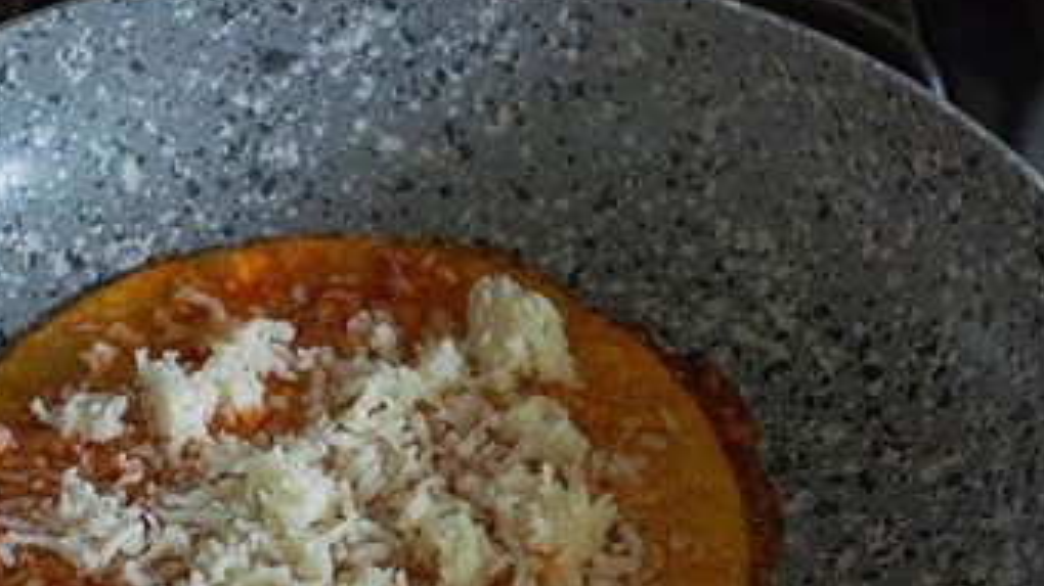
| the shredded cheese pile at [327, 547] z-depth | 57.7 cm |
